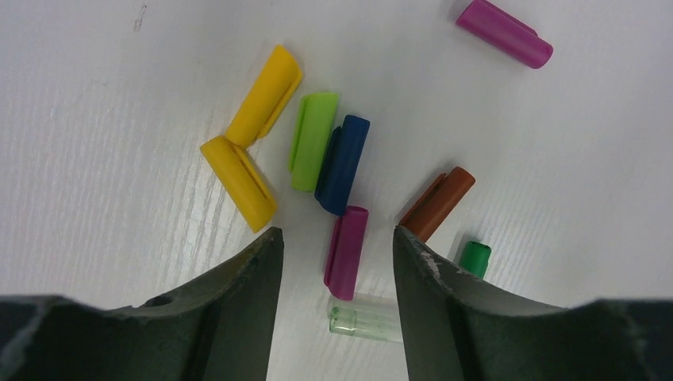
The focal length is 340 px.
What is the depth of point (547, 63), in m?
0.150
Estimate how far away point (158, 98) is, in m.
0.139
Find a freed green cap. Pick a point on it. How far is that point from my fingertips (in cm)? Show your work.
Where the fingertips would meet: pixel (337, 234), depth ≈ 14.9 cm
Freed green cap: pixel (318, 103), depth ≈ 13.7 cm
Ahead = object depth - fingertip depth = 13.7 - 14.9 = -1.2 cm
Right of the fingertips ≈ -0.7 cm
Down from the fingertips ≈ -5.4 cm
Total distance = √(ahead² + right² + down²) = √((-1.2)² + (-0.7)² + (-5.4)²) = 5.6 cm
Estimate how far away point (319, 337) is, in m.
0.167
